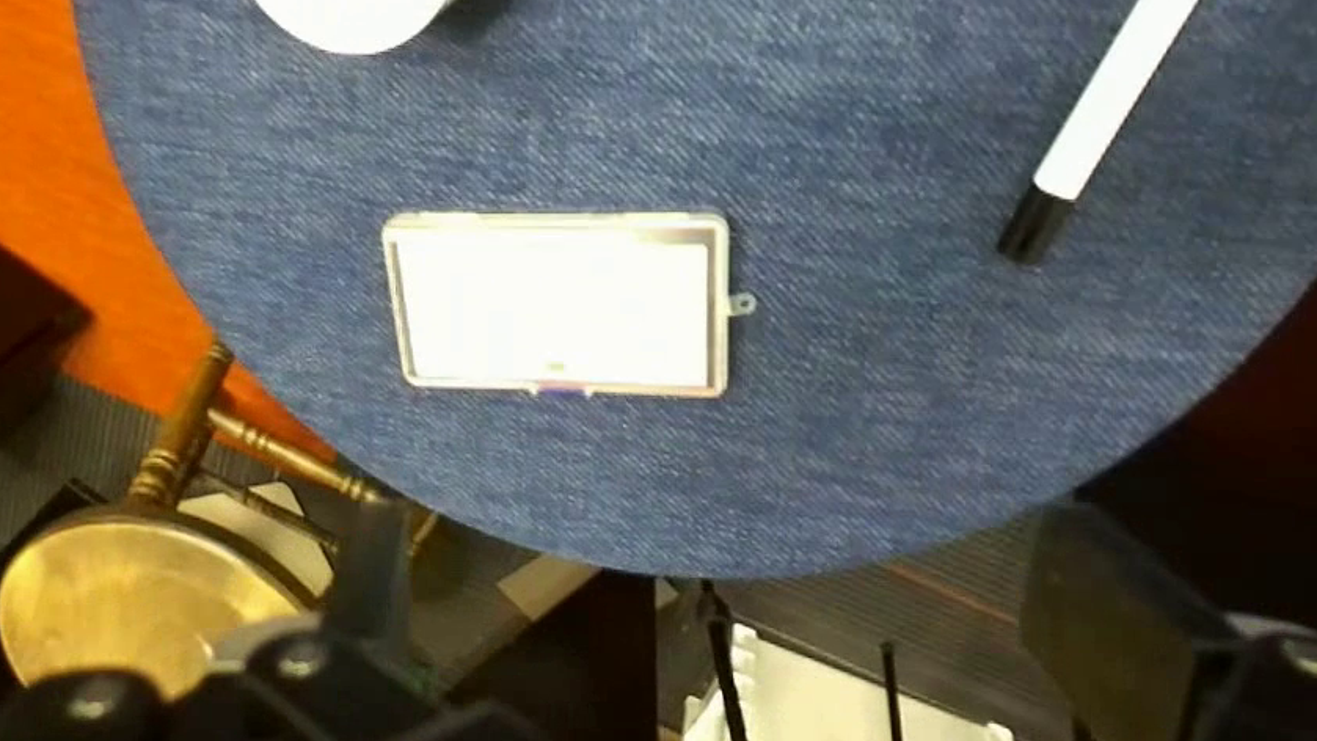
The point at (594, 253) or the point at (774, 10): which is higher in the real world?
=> point at (594, 253)
